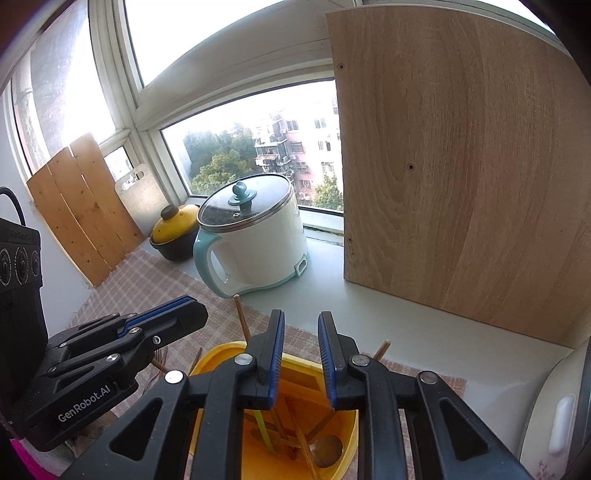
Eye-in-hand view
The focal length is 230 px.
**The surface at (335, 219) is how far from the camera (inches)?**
19.0 inches.

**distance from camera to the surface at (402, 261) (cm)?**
Somewhere near 30.2 centimetres.

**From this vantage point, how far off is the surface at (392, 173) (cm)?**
I'd estimate 24.2 centimetres.

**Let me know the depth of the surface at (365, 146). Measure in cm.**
It's roughly 24.1 centimetres from the lens.

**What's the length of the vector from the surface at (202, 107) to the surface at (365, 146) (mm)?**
404 millimetres or so.

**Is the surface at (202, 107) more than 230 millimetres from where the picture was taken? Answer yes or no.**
Yes.

